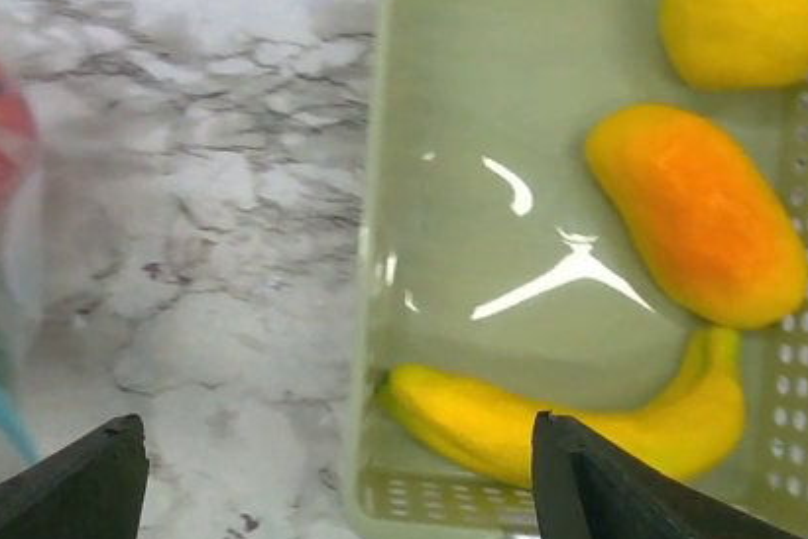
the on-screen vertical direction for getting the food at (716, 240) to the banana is down
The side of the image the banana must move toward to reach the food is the right.
